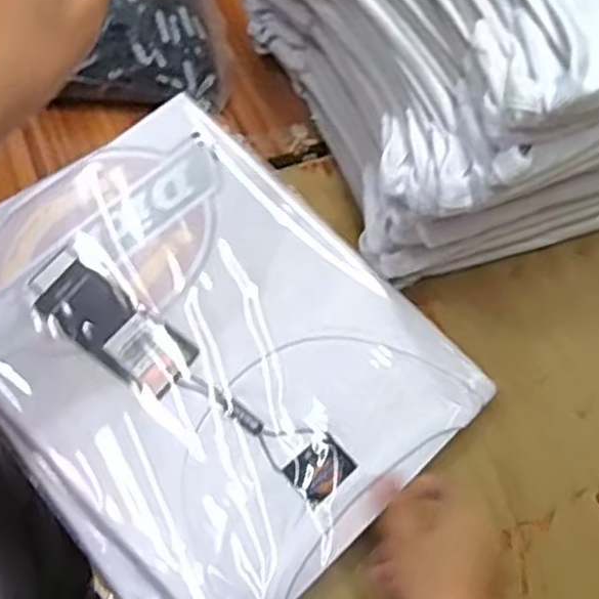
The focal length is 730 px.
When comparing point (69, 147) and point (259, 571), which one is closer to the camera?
point (259, 571)

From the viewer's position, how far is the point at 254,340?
499 millimetres

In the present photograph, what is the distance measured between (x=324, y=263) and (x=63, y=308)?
0.613 ft

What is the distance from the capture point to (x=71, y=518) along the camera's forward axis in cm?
44.0

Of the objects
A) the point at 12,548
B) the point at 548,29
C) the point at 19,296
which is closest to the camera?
the point at 548,29

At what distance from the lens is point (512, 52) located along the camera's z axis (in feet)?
1.27

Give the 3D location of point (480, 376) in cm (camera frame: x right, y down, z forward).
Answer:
(12.4, 5.5, 52.0)

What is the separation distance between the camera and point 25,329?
0.47 meters

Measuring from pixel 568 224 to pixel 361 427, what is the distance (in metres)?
0.24

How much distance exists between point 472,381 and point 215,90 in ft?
1.00

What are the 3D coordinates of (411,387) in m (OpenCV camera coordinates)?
(0.074, 0.061, 0.501)

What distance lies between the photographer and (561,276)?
0.61 metres

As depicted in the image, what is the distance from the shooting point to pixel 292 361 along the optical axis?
498mm

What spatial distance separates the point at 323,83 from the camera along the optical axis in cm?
58.8

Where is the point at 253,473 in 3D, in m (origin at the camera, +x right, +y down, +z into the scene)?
(-0.030, 0.111, 0.457)

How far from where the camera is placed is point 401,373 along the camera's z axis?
1.653 ft

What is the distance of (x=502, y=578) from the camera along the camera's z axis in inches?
19.61

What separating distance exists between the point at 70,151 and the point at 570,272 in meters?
0.41

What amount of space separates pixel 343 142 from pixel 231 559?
324 mm

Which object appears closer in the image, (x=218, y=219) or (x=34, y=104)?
(x=34, y=104)

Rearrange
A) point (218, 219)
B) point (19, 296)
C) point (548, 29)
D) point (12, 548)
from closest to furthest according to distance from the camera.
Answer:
point (548, 29) → point (19, 296) → point (218, 219) → point (12, 548)

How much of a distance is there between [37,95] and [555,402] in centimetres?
42.6

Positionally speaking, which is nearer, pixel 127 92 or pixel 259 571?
pixel 259 571
